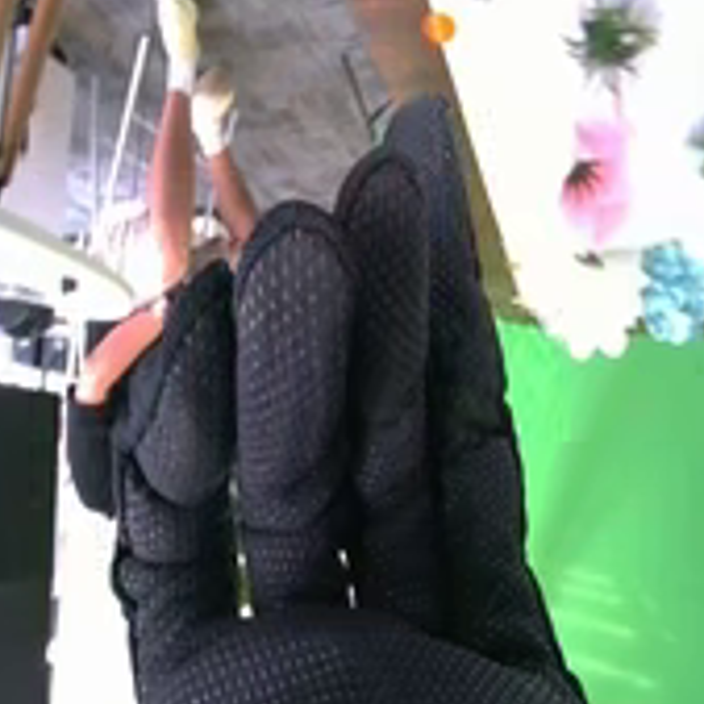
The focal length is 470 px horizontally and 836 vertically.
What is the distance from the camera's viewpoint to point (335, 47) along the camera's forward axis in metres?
1.384

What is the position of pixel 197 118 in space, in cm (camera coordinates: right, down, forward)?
(-47.6, -40.6, 148.0)

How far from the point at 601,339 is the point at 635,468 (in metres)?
0.999

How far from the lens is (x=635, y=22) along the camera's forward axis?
0.502ft

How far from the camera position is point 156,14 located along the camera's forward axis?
4.337ft

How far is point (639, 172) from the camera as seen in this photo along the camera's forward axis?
0.222m

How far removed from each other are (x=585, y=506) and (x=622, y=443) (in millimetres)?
125

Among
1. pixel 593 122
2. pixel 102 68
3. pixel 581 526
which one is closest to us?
pixel 593 122

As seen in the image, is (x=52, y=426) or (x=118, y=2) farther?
(x=118, y=2)

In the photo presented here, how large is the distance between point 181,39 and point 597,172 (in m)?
1.301

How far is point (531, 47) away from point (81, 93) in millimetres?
1771

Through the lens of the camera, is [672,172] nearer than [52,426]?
Yes

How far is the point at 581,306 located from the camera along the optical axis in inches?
11.35

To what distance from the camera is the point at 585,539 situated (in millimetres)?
1137

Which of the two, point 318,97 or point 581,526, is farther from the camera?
point 318,97

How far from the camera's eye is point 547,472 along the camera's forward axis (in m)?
1.182

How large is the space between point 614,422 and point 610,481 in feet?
0.270

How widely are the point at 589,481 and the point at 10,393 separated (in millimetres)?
1167

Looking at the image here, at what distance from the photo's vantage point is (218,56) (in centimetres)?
145.6

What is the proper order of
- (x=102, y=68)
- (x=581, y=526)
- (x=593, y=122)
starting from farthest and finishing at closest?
1. (x=102, y=68)
2. (x=581, y=526)
3. (x=593, y=122)

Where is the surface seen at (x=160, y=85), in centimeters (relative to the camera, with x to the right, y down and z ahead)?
(-61.2, -48.0, 153.2)

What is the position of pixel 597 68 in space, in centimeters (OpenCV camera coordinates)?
(8.1, -5.2, 15.3)

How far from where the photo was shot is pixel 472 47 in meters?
0.180
